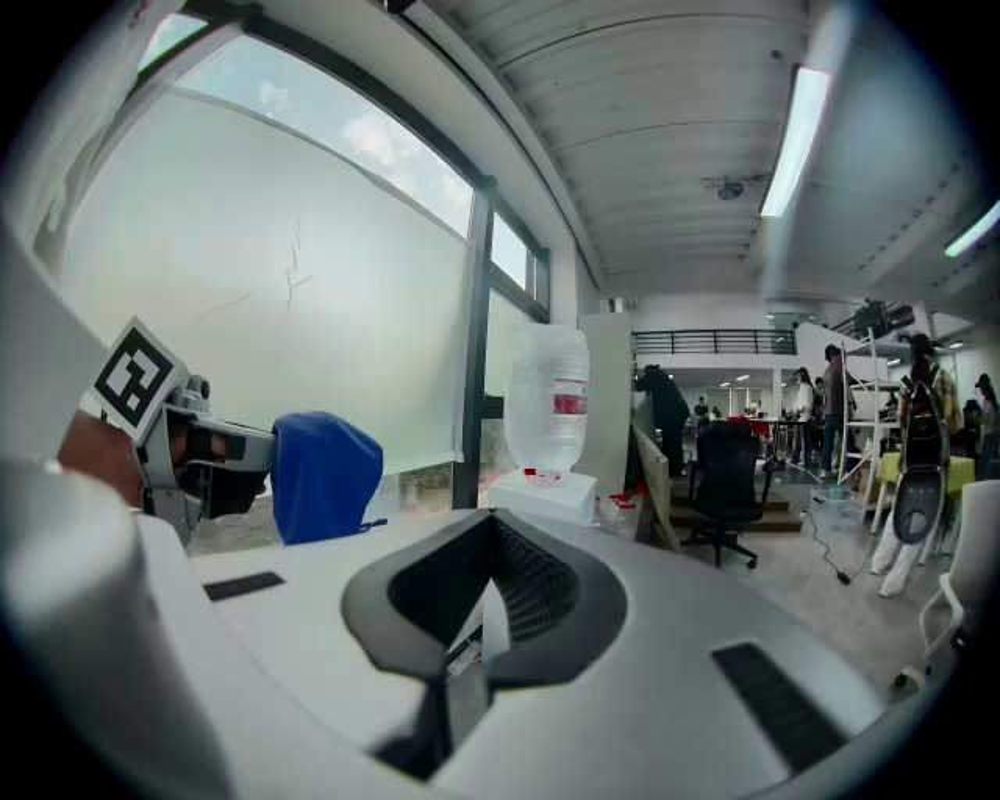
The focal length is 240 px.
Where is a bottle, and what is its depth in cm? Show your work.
Position in the image: (550, 357)
Edges: (543, 478), (549, 325)
Apparent size = √((549 − 543)² + (478 − 325)²) = 153 px
Actual size ≈ 42.4 cm
Distance from the camera = focal length × actual size / apparent size = 240 × 42.4 / 153 = 66.5 cm
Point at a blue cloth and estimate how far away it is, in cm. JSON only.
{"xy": [328, 464], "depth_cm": 17.1}
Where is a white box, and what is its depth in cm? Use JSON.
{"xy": [567, 500], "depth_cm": 58.2}
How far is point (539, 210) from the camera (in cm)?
154.6
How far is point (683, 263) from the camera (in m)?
2.197
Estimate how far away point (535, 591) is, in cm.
7.3
